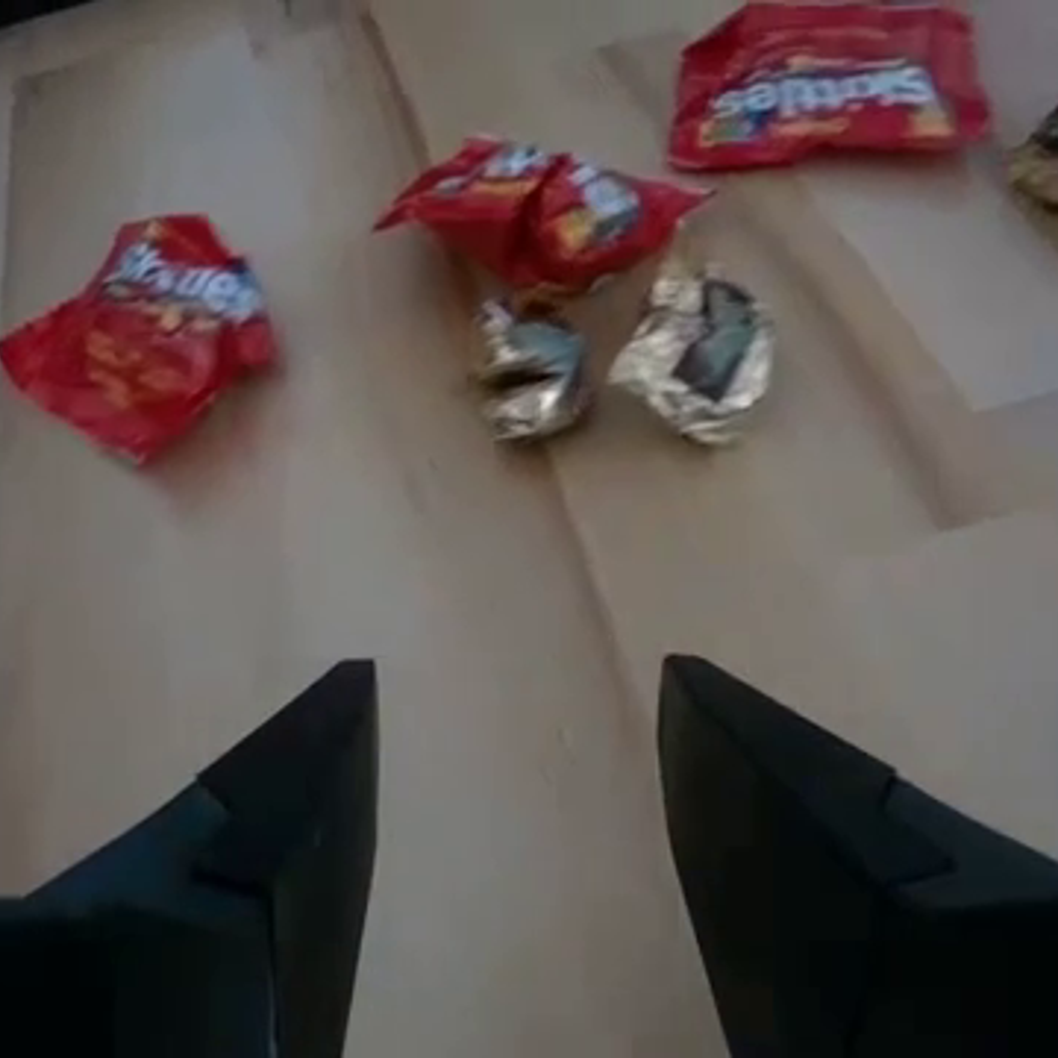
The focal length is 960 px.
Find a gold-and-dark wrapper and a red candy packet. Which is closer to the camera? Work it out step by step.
Gold-and-dark wrapper: at (695, 365), depth ≈ 20.7 cm
Red candy packet: at (133, 354), depth ≈ 25.0 cm
Depths: 20.7 < 25.0
Closer to the camera: gold-and-dark wrapper
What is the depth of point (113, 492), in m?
0.240
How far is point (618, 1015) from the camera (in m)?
0.157
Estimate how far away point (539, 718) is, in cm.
18.8
